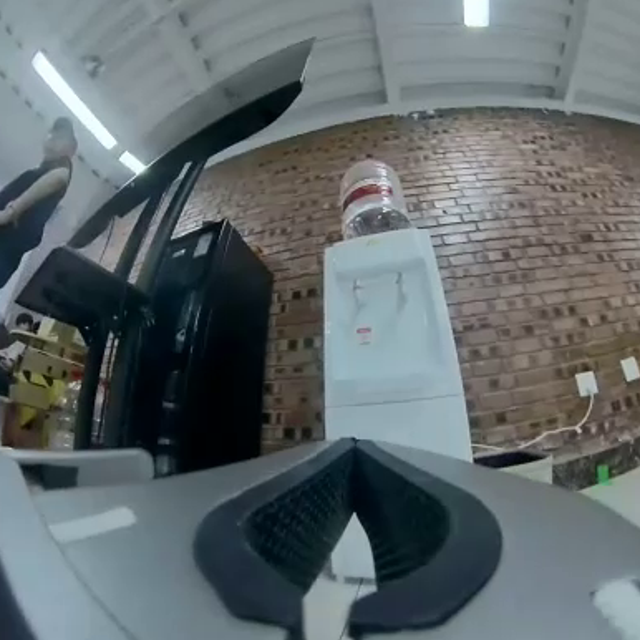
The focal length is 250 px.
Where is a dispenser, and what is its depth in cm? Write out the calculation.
Location: (390, 339)
Endpoints: (325, 312), (446, 310)
Size in pixels = sqrt((446 - 325)^2 + (312 - 310)^2) = 121 px
Actual size ≈ 28.6 cm
Depth = focal length * actual size / size in pixels = 250 * 28.6 / 121 = 59.1 cm
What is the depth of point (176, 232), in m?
1.535
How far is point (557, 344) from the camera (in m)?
0.811
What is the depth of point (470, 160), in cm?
126.2
